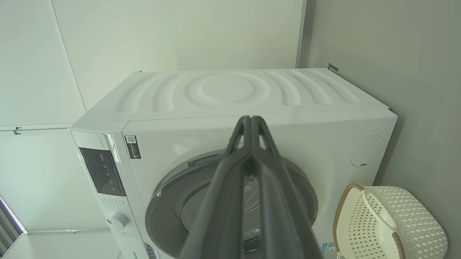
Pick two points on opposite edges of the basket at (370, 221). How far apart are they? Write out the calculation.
True span ~ 26.0 cm
Edges: (334, 221), (436, 221)
Span in the image = 436 - 334 = 102 px
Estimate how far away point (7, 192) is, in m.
1.189
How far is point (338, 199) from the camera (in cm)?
64.7
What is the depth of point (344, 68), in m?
0.769
